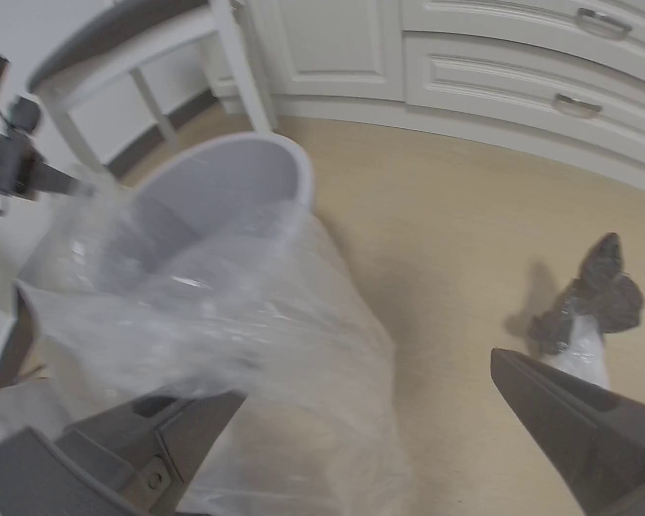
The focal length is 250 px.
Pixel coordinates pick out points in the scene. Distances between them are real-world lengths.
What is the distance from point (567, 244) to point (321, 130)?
27.10 inches

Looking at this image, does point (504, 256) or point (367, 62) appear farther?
point (367, 62)

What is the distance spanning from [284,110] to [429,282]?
756 millimetres

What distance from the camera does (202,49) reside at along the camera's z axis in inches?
27.95

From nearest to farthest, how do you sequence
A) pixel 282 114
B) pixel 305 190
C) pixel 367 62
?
pixel 305 190
pixel 367 62
pixel 282 114

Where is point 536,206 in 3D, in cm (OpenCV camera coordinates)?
(41.9, -9.5, 37.8)

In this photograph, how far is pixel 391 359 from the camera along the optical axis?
0.318 meters

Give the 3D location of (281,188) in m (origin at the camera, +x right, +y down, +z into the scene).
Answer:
(-0.046, -0.074, 0.270)

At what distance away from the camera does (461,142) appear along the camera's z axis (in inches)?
21.03

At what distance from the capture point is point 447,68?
410 mm

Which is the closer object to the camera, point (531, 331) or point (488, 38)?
point (531, 331)

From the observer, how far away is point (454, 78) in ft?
1.380

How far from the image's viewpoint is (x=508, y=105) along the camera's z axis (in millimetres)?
395

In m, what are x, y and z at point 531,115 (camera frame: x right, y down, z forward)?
(0.449, -0.308, 0.377)

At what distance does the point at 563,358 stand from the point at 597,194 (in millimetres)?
448

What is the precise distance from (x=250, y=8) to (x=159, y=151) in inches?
26.38

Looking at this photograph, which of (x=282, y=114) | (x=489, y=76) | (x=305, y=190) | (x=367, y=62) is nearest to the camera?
(x=305, y=190)

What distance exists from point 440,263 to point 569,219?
0.297 metres

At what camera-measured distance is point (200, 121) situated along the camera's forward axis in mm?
998

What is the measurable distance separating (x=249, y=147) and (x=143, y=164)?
0.958 meters

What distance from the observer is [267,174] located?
26.9 centimetres

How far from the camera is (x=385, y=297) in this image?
370mm

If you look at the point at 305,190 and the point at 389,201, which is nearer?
the point at 305,190
